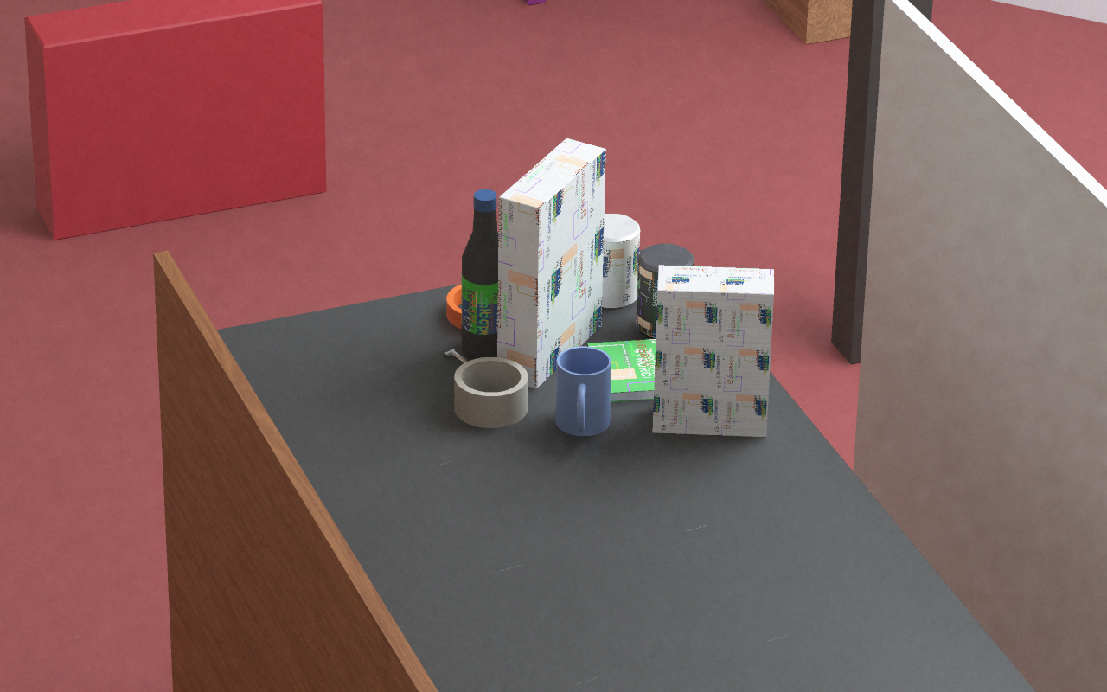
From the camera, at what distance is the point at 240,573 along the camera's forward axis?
4.87 metres

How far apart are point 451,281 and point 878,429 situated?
1371mm

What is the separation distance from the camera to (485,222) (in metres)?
4.93

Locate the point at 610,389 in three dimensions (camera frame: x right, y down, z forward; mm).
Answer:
(72, 55, 4871)

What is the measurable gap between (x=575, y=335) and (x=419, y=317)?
22.5 cm

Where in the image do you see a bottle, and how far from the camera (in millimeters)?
(481, 280), 4963 millimeters

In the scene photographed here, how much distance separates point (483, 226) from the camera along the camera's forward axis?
16.198ft

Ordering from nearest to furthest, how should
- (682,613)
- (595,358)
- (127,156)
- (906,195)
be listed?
(682,613), (595,358), (906,195), (127,156)

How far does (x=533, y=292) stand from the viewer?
4.90 meters

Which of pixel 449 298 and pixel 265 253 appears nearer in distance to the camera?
pixel 449 298

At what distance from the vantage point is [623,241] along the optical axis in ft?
16.68

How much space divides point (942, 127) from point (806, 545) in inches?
29.00

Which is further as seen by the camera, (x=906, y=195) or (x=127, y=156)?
(x=127, y=156)

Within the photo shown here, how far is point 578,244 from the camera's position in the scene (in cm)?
496.5

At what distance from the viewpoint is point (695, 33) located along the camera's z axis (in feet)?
24.72

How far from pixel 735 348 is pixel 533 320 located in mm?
276

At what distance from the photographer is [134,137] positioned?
6.76 meters

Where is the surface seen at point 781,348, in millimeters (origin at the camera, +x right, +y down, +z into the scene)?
(387, 4, 6539)
